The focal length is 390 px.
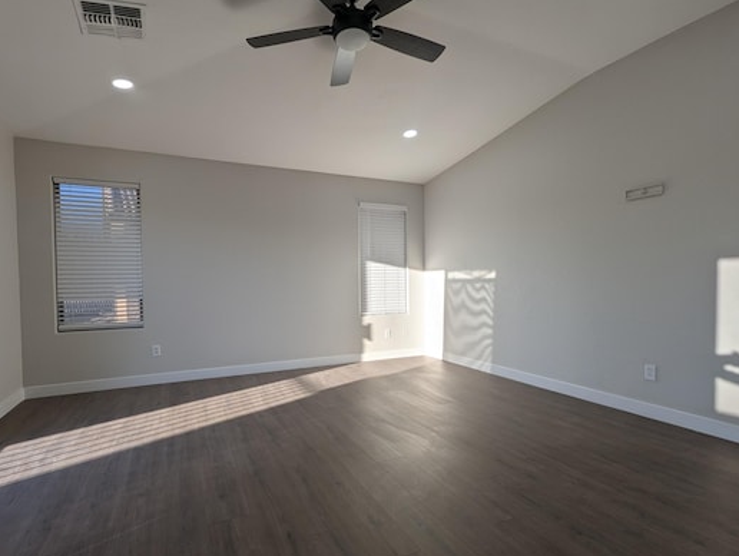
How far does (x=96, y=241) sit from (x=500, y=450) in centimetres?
440

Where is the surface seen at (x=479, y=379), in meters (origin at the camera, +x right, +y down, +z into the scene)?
(1.29, 1.22, 4.70)

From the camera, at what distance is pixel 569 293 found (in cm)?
406

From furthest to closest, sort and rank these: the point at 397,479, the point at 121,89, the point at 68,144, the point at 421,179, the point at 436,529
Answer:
the point at 421,179, the point at 68,144, the point at 121,89, the point at 397,479, the point at 436,529

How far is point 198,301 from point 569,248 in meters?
4.13

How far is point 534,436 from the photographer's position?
3.01 meters

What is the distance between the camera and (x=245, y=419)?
3.25 m

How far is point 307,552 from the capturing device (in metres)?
1.65

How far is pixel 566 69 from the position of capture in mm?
3733

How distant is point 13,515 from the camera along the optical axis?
184 centimetres

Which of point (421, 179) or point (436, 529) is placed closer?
point (436, 529)

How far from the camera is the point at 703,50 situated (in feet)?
10.3

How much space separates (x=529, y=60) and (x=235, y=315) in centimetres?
403

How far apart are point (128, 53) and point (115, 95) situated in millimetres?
626

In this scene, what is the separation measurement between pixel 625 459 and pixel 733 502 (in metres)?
0.54

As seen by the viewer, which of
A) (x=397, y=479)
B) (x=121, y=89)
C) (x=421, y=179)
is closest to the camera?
(x=397, y=479)

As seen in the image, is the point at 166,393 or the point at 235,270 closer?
the point at 166,393

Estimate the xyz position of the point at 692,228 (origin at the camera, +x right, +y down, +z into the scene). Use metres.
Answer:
(2.48, -0.37, 3.22)

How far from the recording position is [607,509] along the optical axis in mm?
2060

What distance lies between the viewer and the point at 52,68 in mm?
2746

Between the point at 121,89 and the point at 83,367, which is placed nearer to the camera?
the point at 121,89

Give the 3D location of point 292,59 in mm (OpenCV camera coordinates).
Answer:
(-615, -1708, 3058)

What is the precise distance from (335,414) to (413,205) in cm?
364
